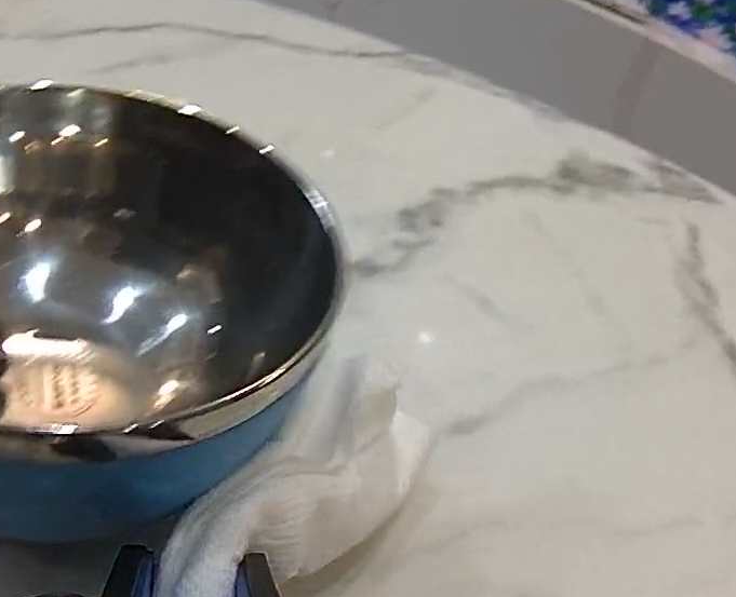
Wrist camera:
Prompt: how far away is point (258, 525) from the camera in this shot
Response: 5.6 inches

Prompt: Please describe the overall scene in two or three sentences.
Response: A bowl with a shiny metallic interior and a blue exterior rests on a white, marble-patterned surface with grey veins. A crumpled white cloth or paper towel lies against the bowl, with dark gripper tips at the bottom edge of the view. A grey area and a patch of blue, patterned material are visible towards the upper right.

Prompt: The point at (38, 492) or point (372, 89), which one's closer?
Response: The point at (38, 492)

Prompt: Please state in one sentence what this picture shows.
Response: The picture shows a close view of a gripper at a crumpled white cloth or paper towel beside a shiny bowl on a marble-patterned surface.

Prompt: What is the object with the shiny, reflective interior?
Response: A metal bowl.

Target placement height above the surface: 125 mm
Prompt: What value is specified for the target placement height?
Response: The specified target placement height is 125 mm.

